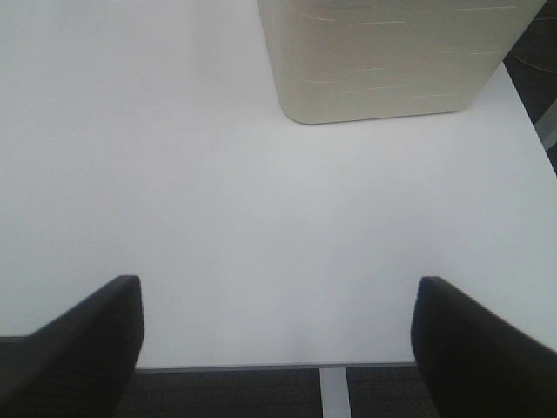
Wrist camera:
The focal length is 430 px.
How far back from the lens is the point at (427, 57), in inches?
It's about 15.1 inches away.
closer one? the point at (285, 320) / the point at (414, 140)
The point at (285, 320) is nearer the lens.
How far are the point at (497, 59) and the point at (414, 140) from each other, in inches?
Around 4.1 inches, point to point.
How far is the point at (134, 69) from me, looking through this camera, in inches?
19.4 inches from the camera.
Range to the point at (350, 299), in inches?
It's roughly 14.0 inches from the lens.
How far away does the point at (497, 59) sit from the point where this was shot, in inches?
Roughly 15.6 inches from the viewpoint.
How far away does the point at (354, 254) sit from the point where this was shot, in inches?
I'd estimate 14.8 inches.
